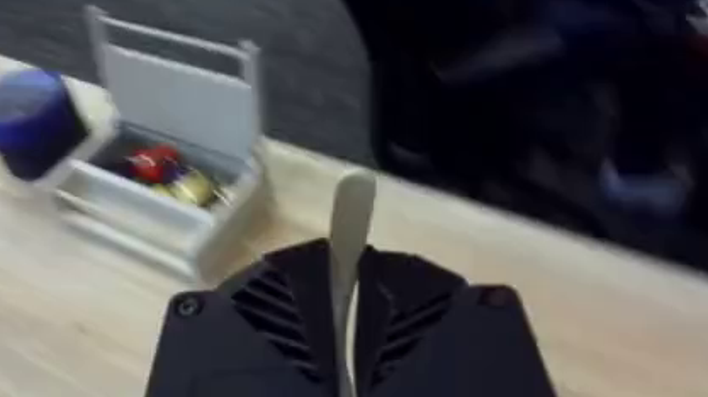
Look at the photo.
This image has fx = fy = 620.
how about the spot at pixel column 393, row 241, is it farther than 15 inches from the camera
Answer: Yes.
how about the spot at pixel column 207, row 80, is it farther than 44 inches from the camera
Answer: No.
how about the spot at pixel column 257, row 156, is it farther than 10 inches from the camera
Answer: Yes.
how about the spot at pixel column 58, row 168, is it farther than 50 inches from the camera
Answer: No.
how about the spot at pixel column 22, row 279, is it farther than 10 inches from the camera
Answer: Yes.
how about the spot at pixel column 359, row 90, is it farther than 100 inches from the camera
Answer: No.
